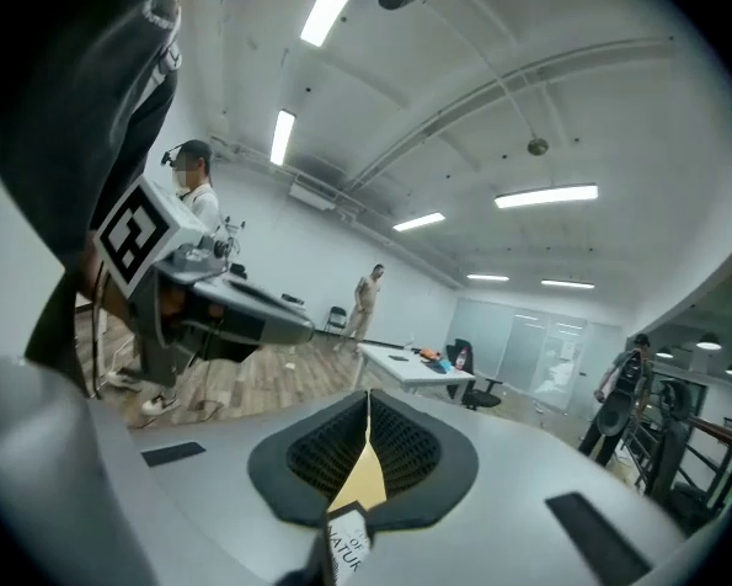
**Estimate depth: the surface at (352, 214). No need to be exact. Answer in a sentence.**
Along the camera's viewing axis, the surface at (352, 214) is 409 centimeters out.

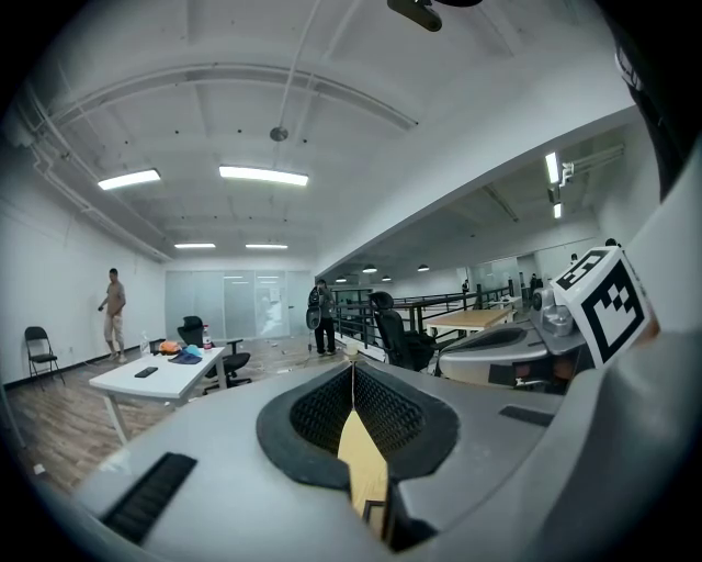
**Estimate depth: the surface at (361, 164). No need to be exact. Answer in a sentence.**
Along the camera's viewing axis, the surface at (361, 164) is 291 centimeters out.

